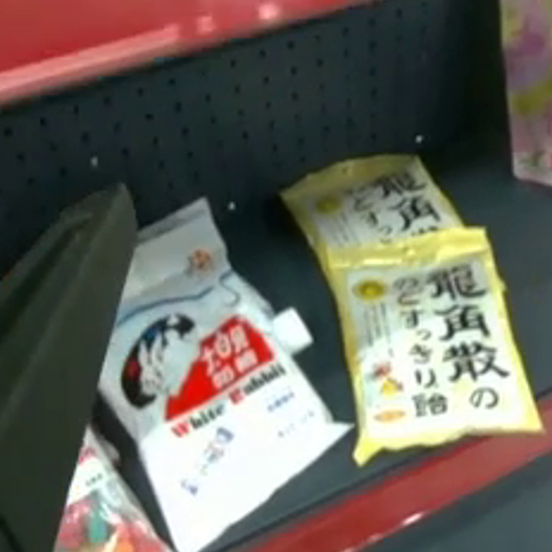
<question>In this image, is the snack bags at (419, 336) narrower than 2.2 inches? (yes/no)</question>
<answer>No.</answer>
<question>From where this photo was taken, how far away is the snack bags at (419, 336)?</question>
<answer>About 59 centimeters.</answer>
